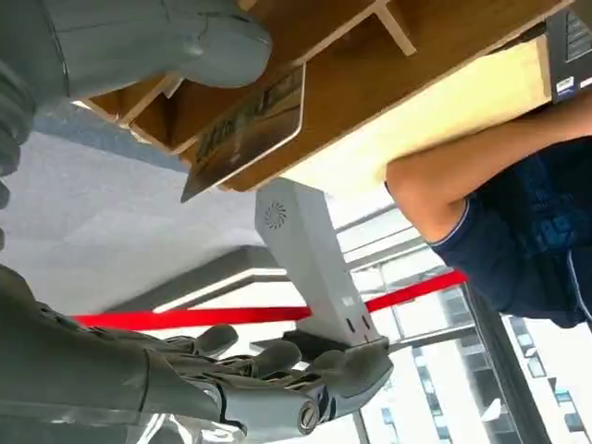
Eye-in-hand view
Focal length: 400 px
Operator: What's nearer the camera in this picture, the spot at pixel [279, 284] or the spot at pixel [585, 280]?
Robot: spot at pixel [585, 280]
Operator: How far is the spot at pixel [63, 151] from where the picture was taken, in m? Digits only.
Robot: 1.54
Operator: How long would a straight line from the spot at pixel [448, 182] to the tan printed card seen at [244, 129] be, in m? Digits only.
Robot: 0.46
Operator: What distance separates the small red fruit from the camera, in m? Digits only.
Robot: Not in view.
